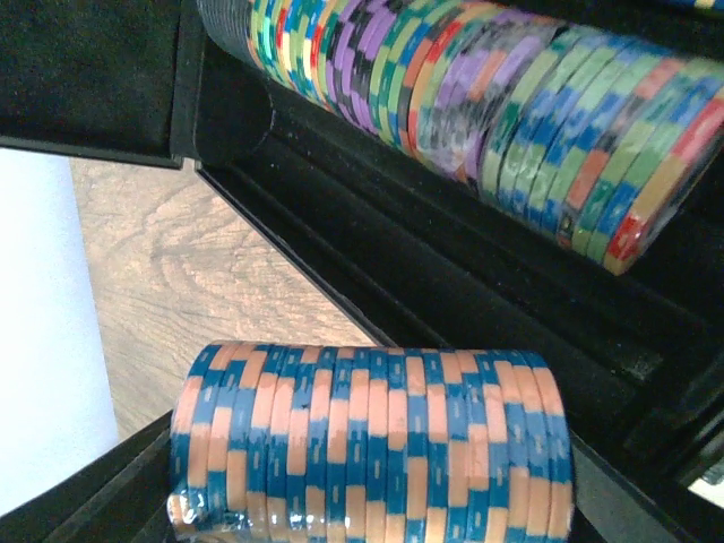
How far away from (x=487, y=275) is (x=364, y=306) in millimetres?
40

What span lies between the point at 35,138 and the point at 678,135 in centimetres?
21.5

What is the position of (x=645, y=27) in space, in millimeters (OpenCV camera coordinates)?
(54, -46, 83)

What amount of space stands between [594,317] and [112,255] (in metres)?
0.437

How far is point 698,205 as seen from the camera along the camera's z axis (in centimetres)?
9.4

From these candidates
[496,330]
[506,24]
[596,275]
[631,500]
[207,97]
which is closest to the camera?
[631,500]

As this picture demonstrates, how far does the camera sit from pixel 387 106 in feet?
0.345

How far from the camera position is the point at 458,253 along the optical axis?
0.141m

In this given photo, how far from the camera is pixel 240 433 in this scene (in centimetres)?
7.5

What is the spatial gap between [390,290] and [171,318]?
25.5 centimetres

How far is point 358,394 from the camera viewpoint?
78 mm

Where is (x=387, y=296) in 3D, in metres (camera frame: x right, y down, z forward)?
(0.009, 0.009, 0.148)

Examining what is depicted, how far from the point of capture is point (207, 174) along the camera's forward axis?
19.9cm

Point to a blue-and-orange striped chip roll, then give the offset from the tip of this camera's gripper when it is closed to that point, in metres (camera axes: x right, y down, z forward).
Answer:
(373,436), offset (0.001, -0.007, -0.022)

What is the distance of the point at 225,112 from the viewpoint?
18.9 cm

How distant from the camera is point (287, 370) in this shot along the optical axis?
0.083 m

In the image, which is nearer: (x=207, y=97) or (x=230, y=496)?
(x=230, y=496)

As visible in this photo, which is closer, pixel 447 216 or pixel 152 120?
pixel 447 216
